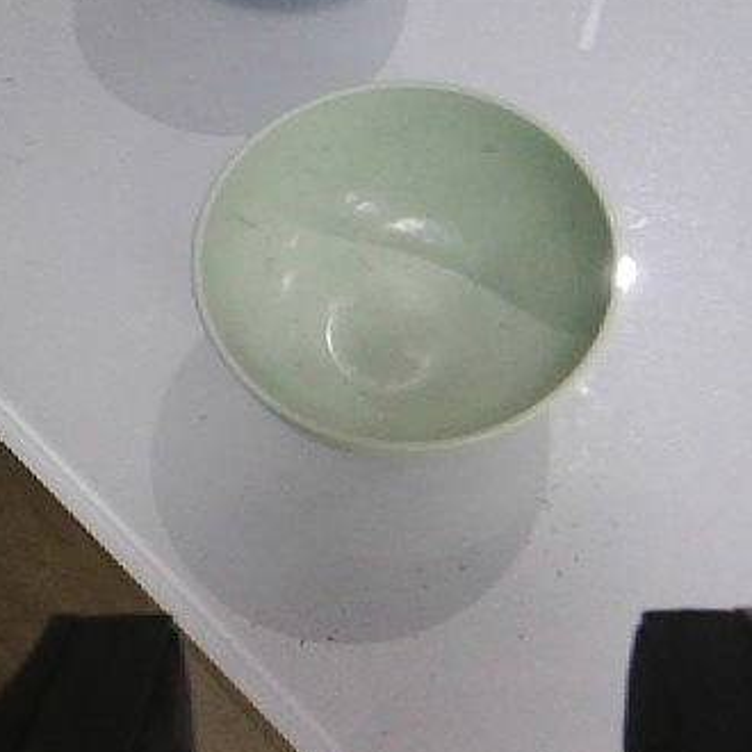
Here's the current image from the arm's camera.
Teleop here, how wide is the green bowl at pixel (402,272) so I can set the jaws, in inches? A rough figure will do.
5
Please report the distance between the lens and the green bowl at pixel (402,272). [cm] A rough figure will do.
40
